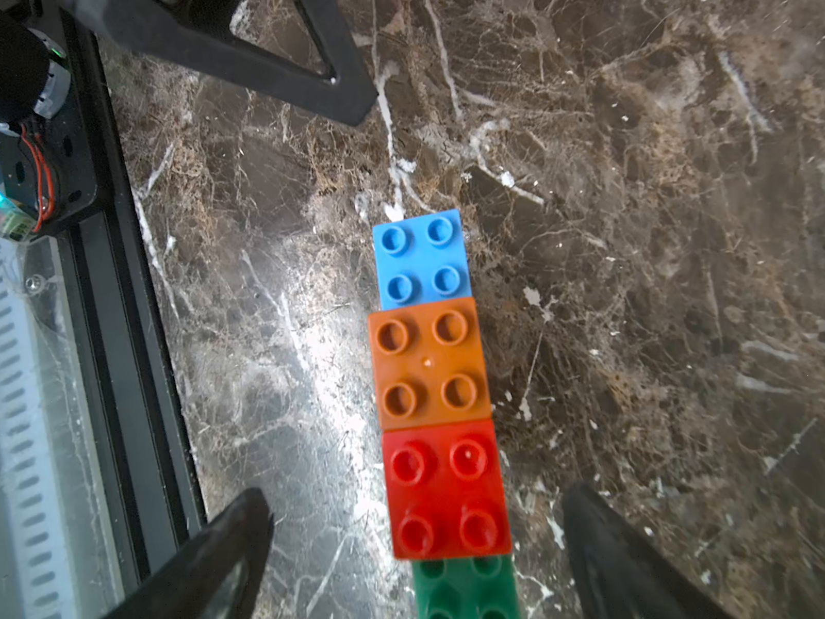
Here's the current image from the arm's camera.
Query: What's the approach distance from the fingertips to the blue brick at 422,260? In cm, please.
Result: 5.0 cm
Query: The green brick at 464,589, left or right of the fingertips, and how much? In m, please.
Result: Right by 0.014 m
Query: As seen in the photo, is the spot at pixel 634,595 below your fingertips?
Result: Yes
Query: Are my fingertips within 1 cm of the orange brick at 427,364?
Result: No
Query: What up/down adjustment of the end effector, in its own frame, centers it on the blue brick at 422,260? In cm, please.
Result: Up by 4.9 cm
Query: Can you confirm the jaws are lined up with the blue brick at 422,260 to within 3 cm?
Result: No
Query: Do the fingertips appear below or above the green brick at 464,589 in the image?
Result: Above
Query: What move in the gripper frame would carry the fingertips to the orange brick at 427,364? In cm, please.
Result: Right by 0.3 cm, then up by 3.3 cm, then forward by 1.5 cm
